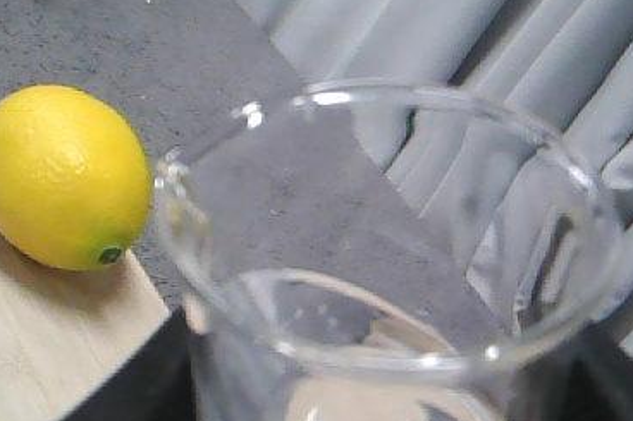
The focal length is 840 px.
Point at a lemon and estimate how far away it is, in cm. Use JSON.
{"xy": [62, 181], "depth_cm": 31.7}
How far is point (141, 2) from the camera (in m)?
0.686
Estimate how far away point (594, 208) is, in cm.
9.4
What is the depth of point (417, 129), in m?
0.105
